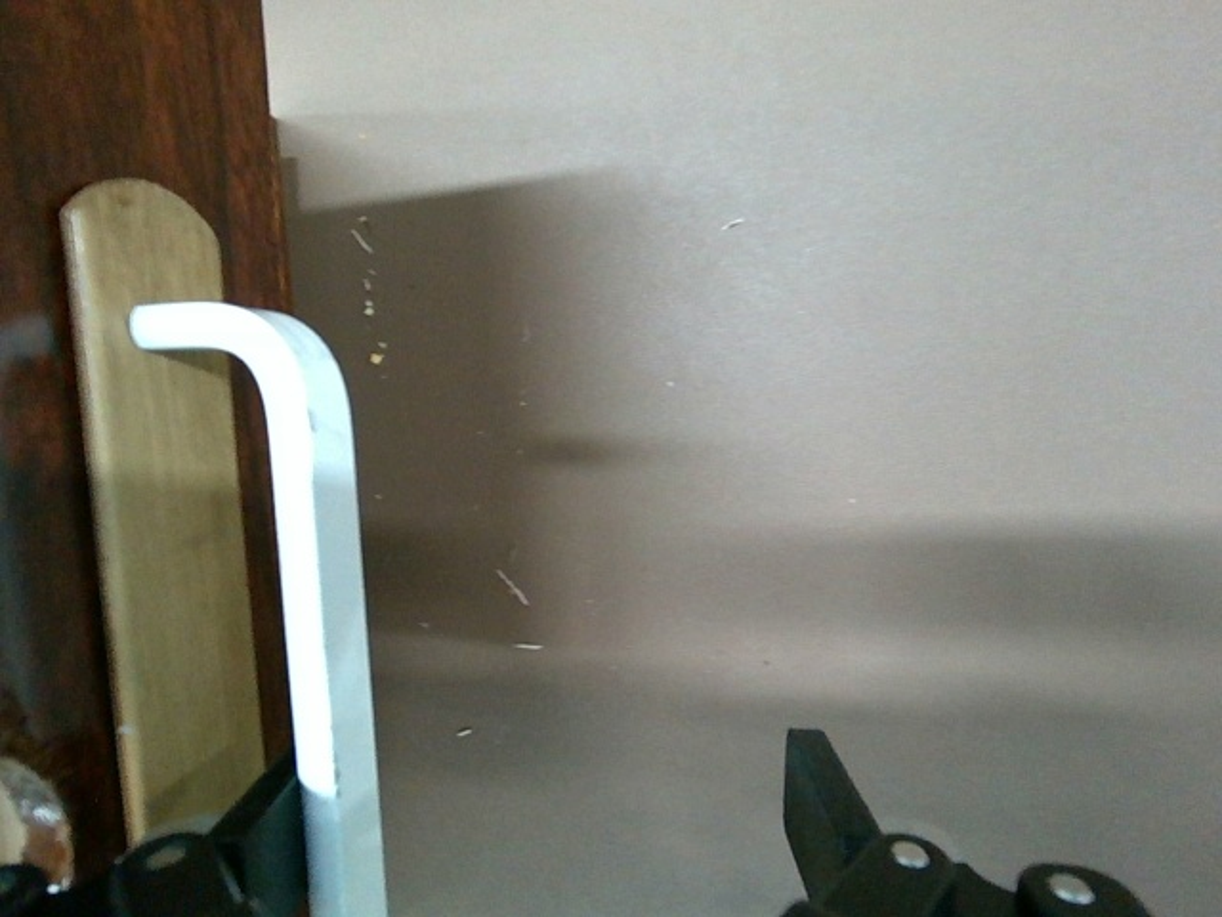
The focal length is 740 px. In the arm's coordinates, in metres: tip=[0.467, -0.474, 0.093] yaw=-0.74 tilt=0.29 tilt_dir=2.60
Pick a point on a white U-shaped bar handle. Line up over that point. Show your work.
White U-shaped bar handle: pixel (294, 371)
Going straight down, the gripper lands at: (670, 601)
Gap right in the image ≈ -0.029 m
Gap up in the image ≈ 0.083 m
Image right, in the arm's axes = (cos(yaw), sin(yaw)) = (cos(-0.74), sin(-0.74)) = (0.738, -0.674)
Image up, in the arm's axes = (-sin(yaw), cos(yaw)) = (0.674, 0.738)
Move = gap right × image right + gap up × image up = -0.029 × (0.738, -0.674) + 0.083 × (0.674, 0.738) = (0.035, 0.081) m
New position = tip + move = (0.467, -0.474) + (0.035, 0.081) = (0.502, -0.393) m
Distance to move = √(0.035² + 0.081²) = 0.088 m
Already lined up (within 0.02 m)? 0.088 ≥ 0.02, so no
